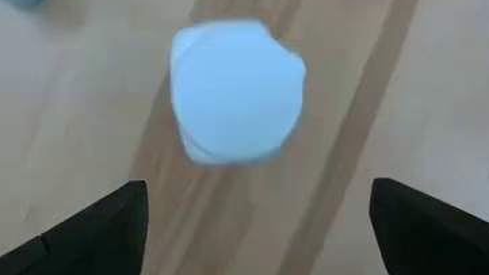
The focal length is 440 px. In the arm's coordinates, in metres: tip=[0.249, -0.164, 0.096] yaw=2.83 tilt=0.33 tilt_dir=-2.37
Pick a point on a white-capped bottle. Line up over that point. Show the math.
White-capped bottle: at (236, 91)
Going straight down, the gripper lands at: (206, 150)
Gap right in the picture ≈ -0.001 m
Gap up in the picture ≈ 0.027 m
Picture right, in the arm's axes = (cos(yaw), sin(yaw)) = (cos(2.83), sin(2.83)) = (-0.952, 0.307)
Picture up, in the arm's axes = (-sin(yaw), cos(yaw)) = (-0.307, -0.952)
Move = gap right × picture right + gap up × picture up = -0.001 × (-0.952, 0.307) + 0.027 × (-0.307, -0.952) = (-0.007, -0.026) m
Target = tip + move = (0.249, -0.164) + (-0.007, -0.026) = (0.242, -0.190) m
Distance to move = √((-0.007)² + (-0.026)²) = 0.027 m
Lined up already (within 0.02 m)? 0.027 ≥ 0.02, so no
